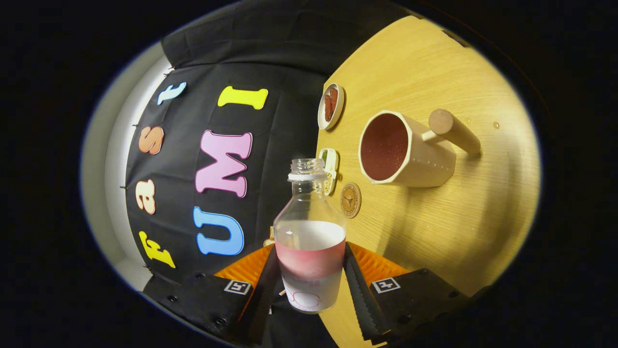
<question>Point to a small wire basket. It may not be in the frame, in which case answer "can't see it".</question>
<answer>can't see it</answer>
<question>If I'm looking through this camera, how far away is the counter near (x=434, y=232)? It may not be in the frame, in which case answer "can't see it".</question>
<answer>16 centimetres</answer>
